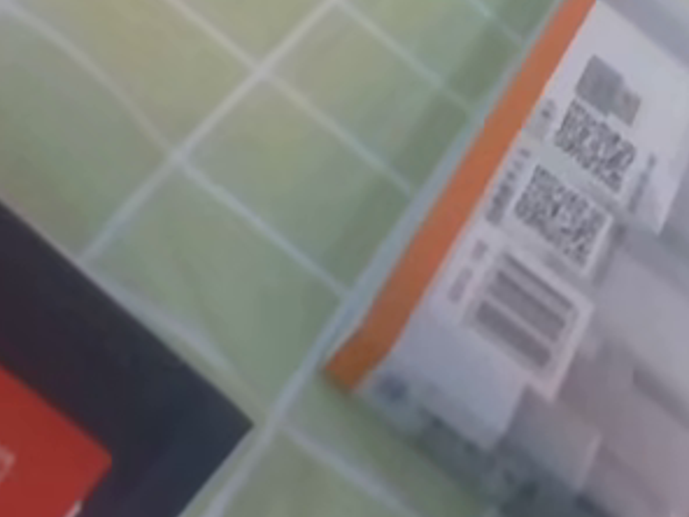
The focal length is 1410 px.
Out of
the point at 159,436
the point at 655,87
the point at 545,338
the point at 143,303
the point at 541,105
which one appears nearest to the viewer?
the point at 159,436

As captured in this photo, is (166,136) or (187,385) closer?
(187,385)

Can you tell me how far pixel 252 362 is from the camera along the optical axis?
27.9 centimetres

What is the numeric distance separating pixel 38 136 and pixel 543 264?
0.11 meters

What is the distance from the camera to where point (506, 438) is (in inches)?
10.95

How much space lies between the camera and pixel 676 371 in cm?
31.4

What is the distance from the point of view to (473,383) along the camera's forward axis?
0.927 feet

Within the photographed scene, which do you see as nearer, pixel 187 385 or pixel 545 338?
pixel 187 385

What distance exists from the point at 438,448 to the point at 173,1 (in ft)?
0.40

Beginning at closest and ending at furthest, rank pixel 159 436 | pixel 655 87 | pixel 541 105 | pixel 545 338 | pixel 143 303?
pixel 159 436
pixel 143 303
pixel 545 338
pixel 541 105
pixel 655 87

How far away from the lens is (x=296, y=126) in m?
0.32

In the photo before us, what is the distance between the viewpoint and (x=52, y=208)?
0.905ft

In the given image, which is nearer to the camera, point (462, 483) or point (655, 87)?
point (462, 483)

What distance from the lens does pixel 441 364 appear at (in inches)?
11.08

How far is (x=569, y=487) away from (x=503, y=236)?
60 millimetres

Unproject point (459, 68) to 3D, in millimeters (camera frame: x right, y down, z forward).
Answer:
(30, -50, 368)

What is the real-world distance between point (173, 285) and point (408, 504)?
2.47 inches

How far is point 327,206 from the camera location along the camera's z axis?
31.4 centimetres

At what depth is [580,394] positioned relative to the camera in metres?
0.29

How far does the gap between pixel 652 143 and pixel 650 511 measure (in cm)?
11.1

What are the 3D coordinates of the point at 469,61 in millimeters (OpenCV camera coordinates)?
(33, -52, 371)

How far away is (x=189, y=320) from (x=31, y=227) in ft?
0.11

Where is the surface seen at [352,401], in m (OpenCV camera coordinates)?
(0.002, 0.029, 0.285)
